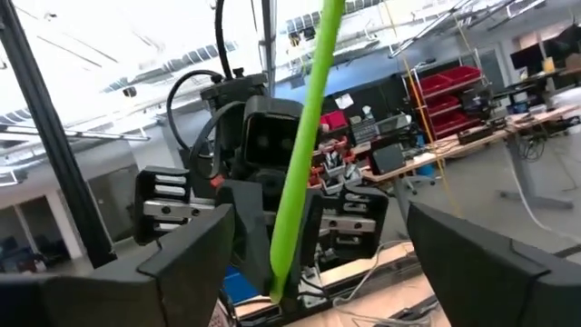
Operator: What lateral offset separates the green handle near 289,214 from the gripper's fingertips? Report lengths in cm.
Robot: 1.2 centimetres to the left
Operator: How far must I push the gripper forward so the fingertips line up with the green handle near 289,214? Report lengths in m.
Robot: roughly 0.019 metres
